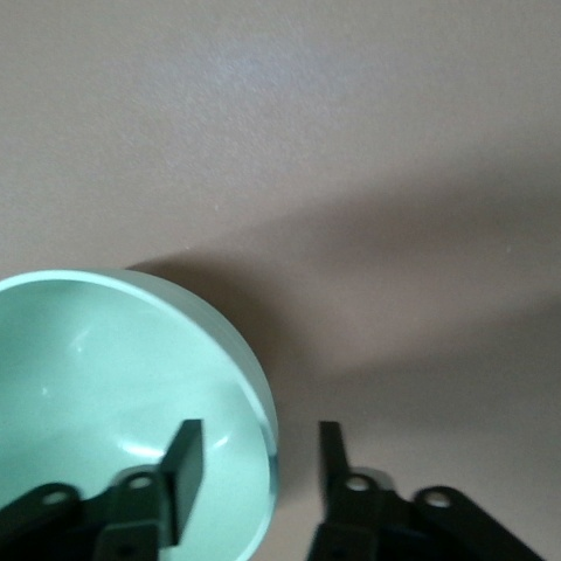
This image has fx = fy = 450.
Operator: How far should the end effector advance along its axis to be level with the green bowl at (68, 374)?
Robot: About 0.048 m along the axis.
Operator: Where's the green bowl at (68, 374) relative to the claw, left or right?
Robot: Confirmed: left.
